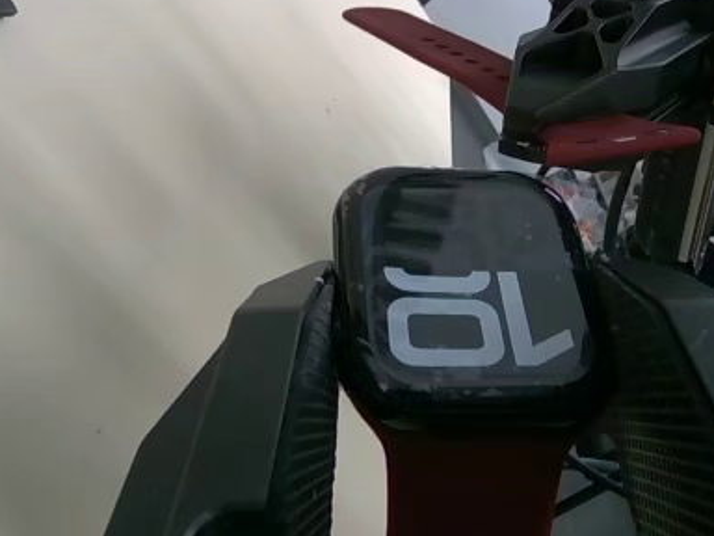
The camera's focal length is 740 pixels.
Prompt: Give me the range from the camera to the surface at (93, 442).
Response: About 135 mm.

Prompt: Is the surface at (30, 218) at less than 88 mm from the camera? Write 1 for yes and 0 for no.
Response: 0

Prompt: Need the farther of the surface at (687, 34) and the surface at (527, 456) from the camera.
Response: The surface at (687, 34).

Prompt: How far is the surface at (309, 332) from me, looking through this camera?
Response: About 82 mm.

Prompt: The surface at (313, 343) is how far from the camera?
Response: About 83 mm.

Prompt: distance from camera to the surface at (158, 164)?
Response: About 184 mm.

